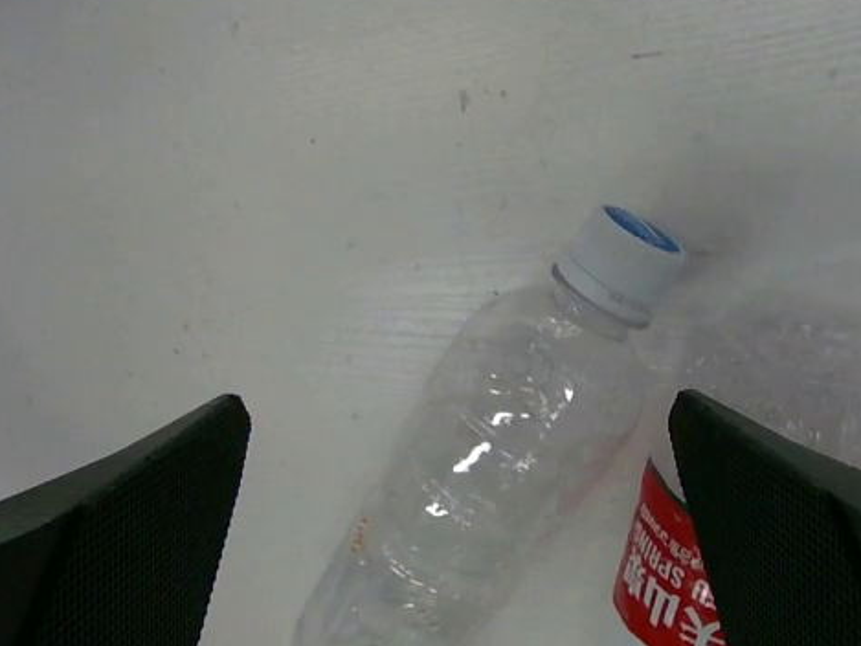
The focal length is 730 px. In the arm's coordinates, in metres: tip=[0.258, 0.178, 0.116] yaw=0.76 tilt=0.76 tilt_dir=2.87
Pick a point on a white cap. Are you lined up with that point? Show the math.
White cap: at (621, 263)
Spot straight below the gripper: (599, 292)
Offset right in the picture ≈ 0.007 m
Offset up in the picture ≈ 0.010 m
Picture right, in the arm's axes = (cos(yaw), sin(yaw)) = (cos(0.76), sin(0.76)) = (0.725, 0.689)
Picture up, in the arm's axes = (-sin(yaw), cos(yaw)) = (-0.689, 0.725)
Move = offset right * picture right + offset up * picture up = 0.007 * (0.725, 0.689) + 0.010 * (-0.689, 0.725) = (-0.002, 0.012) m
New position = tip + move = (0.258, 0.178) + (-0.002, 0.012) = (0.256, 0.190) m
Length of the move = sqrt((-0.002)^2 + 0.012^2) = 0.012 m
Lined up (within 0.02 m)? 0.012 < 0.02, so yes
